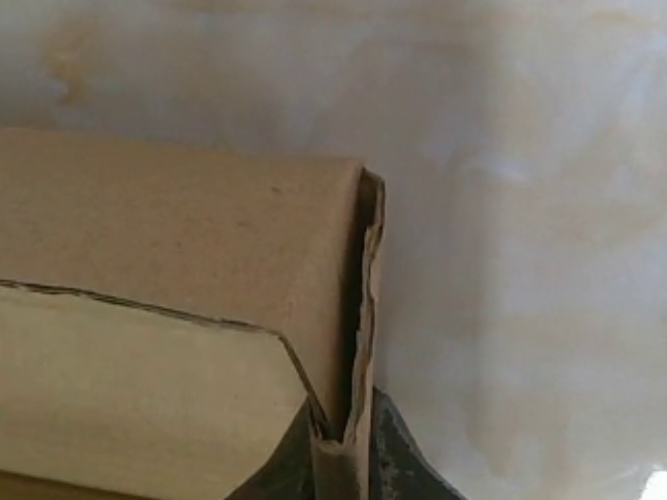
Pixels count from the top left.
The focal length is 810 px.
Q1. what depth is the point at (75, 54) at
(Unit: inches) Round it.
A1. 5 in

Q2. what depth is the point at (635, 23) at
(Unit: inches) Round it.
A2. 5 in

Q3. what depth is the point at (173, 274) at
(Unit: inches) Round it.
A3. 4 in

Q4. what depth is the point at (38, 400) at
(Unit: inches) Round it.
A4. 6 in

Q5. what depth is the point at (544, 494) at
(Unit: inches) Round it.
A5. 6 in

